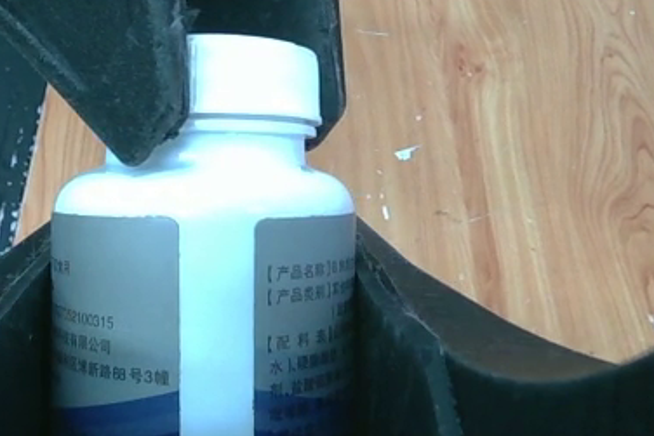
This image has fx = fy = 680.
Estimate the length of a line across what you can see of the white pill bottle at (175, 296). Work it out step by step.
True size ≈ 4.4 cm
Endpoints: (53, 296), (352, 296)
Size in pixels = 352 - 53 = 299 px
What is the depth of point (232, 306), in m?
0.090
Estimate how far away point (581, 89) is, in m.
0.434
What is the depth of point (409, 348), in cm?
7.7
